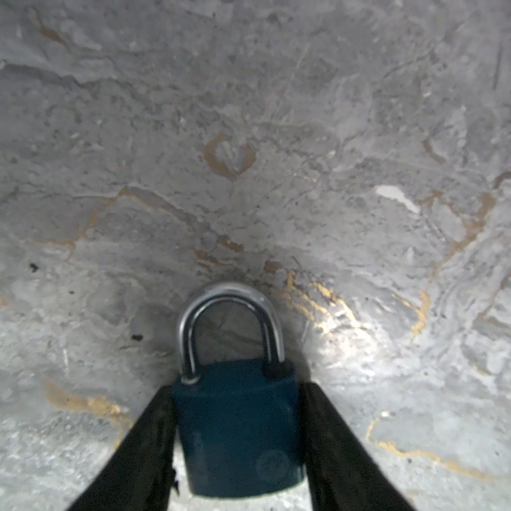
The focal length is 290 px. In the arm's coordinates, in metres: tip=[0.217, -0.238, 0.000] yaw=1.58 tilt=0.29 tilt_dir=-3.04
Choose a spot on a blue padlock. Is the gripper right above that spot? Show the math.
Blue padlock: pixel (237, 425)
Spot straight below the gripper: (236, 404)
Offset right in the picture ≈ 0.001 m
Offset up in the picture ≈ 0.004 m
Picture right, in the arm's axes = (cos(yaw), sin(yaw)) = (cos(1.58), sin(1.58)) = (-0.009, 1.000)
Picture up, in the arm's axes = (-sin(yaw), cos(yaw)) = (-1.000, -0.009)
Move = offset right × picture right + offset up × picture up = 0.001 × (-0.009, 1.000) + 0.004 × (-1.000, -0.009) = (-0.004, 0.001) m
New position = tip + move = (0.217, -0.238) + (-0.004, 0.001) = (0.213, -0.237) m
Length of the move = √((-0.004)² + 0.001²) = 0.004 m
Lined up (within 0.02 m)? 0.004 < 0.02, so yes
